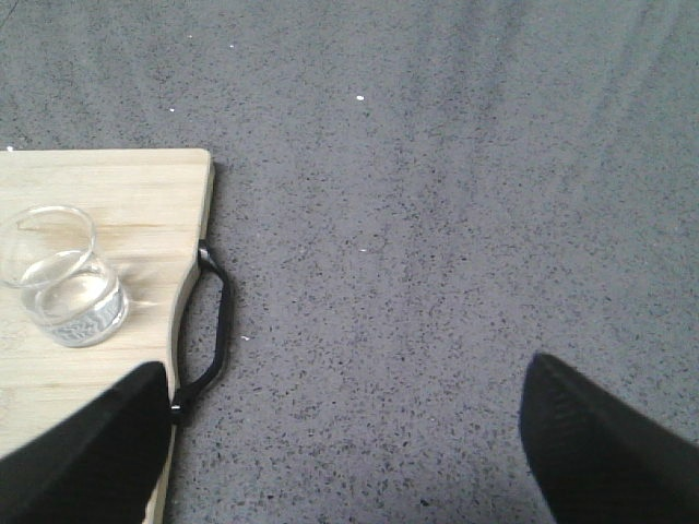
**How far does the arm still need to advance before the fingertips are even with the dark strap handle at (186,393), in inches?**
5.2 in

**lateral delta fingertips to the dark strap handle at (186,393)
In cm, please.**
8.3 cm to the left

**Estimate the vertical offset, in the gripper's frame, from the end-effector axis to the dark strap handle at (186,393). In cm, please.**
9.3 cm down

